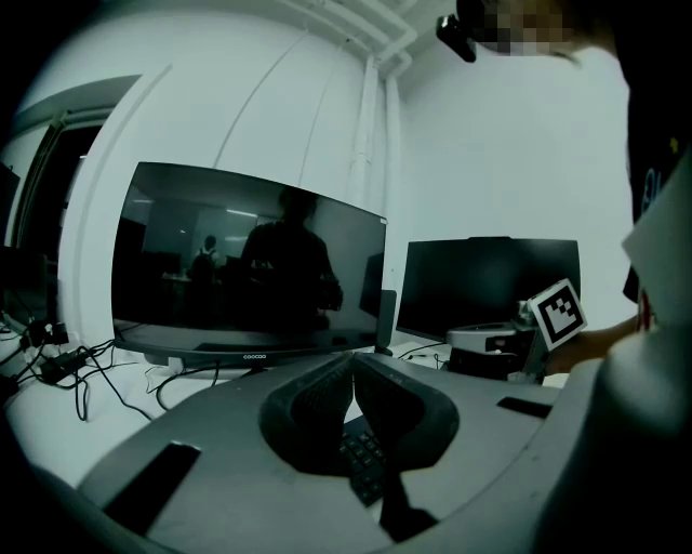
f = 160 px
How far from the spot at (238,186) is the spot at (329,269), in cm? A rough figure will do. 25
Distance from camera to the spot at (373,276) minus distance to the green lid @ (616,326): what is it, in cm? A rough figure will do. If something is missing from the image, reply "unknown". unknown
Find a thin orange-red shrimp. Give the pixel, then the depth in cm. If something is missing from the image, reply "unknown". unknown
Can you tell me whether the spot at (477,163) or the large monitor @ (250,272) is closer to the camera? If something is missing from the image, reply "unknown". large monitor @ (250,272)
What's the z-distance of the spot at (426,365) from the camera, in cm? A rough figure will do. 51
